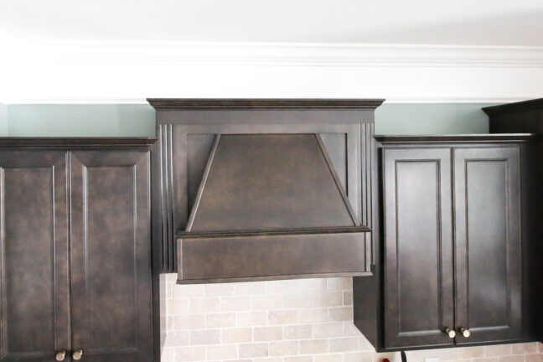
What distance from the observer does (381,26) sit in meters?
1.75

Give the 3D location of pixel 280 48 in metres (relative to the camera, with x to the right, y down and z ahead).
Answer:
(0.04, -0.66, 2.00)

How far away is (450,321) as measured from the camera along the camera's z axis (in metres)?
1.93

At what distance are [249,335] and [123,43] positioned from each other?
5.19ft

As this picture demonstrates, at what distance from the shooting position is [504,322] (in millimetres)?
1971

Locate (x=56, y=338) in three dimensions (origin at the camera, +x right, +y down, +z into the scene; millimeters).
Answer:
(-873, 633, 1650)

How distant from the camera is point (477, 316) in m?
1.95

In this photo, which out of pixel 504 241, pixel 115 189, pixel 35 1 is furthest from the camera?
pixel 504 241

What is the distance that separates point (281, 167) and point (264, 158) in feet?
0.27

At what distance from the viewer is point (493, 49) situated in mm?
2175

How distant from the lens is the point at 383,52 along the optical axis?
2.08 meters

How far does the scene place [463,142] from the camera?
1894 mm

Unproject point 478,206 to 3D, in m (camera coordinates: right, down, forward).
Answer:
(0.93, 0.11, 1.93)

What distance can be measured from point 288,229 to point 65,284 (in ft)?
3.06

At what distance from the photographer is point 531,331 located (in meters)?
2.00

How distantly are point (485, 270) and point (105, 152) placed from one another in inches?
69.1

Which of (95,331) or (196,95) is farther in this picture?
(196,95)

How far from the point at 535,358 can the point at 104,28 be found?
279cm

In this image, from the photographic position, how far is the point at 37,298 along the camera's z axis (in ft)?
5.36

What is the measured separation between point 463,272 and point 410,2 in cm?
120

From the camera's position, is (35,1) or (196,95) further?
(196,95)

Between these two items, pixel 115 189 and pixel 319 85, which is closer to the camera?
pixel 115 189

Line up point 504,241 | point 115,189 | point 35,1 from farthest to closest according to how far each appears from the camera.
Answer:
point 504,241
point 115,189
point 35,1
